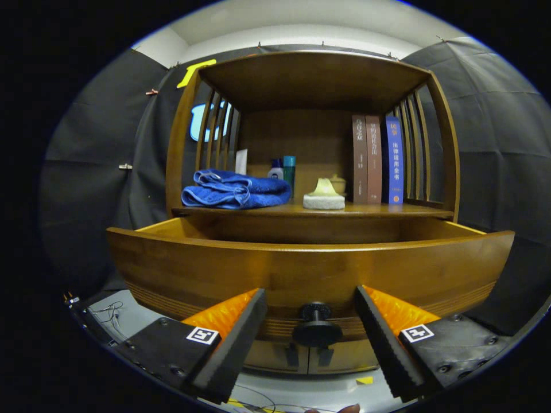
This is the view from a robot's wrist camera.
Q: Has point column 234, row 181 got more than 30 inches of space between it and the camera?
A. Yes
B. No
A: B
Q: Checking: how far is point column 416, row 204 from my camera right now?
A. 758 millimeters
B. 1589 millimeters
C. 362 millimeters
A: C
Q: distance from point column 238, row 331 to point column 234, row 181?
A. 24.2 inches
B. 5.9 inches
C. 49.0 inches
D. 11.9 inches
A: D
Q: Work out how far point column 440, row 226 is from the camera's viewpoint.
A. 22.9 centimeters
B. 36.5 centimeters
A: A
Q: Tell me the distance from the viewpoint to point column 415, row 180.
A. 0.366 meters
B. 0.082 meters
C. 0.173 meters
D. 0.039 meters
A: A
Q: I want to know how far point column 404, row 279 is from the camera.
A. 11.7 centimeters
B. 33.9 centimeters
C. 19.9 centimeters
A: A
